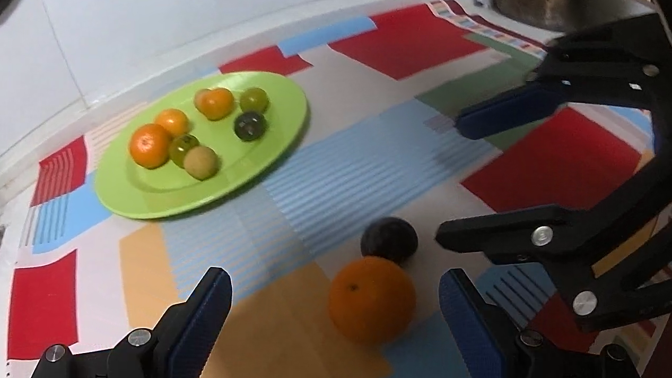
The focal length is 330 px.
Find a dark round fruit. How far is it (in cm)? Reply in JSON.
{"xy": [389, 239], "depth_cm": 16.3}
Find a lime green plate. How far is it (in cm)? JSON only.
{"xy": [281, 139], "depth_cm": 24.9}
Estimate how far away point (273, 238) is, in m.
0.20
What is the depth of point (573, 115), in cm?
25.9
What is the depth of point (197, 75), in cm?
38.1
